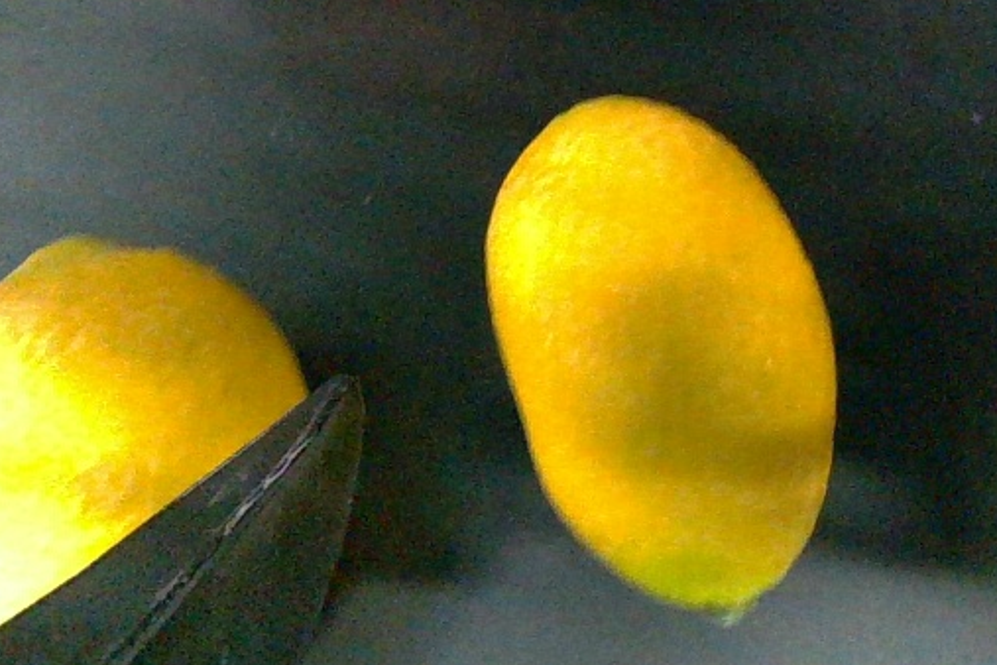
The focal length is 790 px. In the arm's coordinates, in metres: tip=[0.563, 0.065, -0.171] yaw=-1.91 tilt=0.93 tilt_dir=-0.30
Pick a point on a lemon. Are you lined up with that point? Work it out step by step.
Lemon: pixel (661, 351)
Spot straight below the gripper: (671, 421)
Gap right in the image ≈ -0.001 m
Gap up in the image ≈ 0.009 m
Image right, in the arm's axes = (cos(yaw), sin(yaw)) = (cos(-1.91), sin(-1.91)) = (-0.333, -0.943)
Image up, in the arm's axes = (-sin(yaw), cos(yaw)) = (0.943, -0.333)
Move = gap right × image right + gap up × image up = -0.001 × (-0.333, -0.943) + 0.009 × (0.943, -0.333) = (0.009, -0.002) m
Target = tip + move = (0.563, 0.065) + (0.009, -0.002) = (0.572, 0.063) m
Distance to move = √(0.009² + (-0.002)²) = 0.009 m
Lined up (within 0.02 m)? 0.009 < 0.02, so yes
